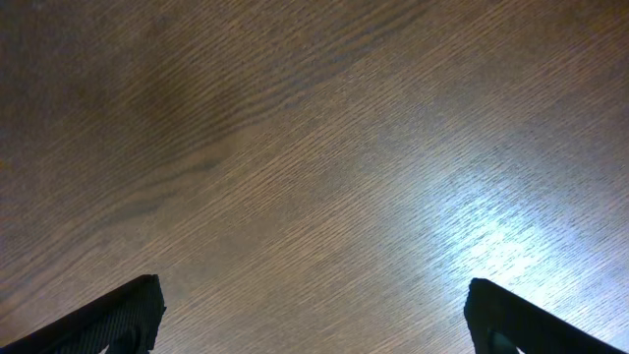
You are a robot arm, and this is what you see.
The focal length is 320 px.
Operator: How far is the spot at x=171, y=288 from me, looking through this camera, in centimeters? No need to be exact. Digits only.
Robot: 23
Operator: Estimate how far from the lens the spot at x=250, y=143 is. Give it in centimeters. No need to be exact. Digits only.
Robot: 21
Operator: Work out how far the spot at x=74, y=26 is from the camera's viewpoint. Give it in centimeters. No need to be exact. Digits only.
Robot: 20
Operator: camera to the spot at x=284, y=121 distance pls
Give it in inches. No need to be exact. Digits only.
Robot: 8
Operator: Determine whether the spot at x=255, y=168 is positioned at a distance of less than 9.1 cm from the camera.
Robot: No.
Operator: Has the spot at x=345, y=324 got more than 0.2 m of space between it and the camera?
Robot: Yes.
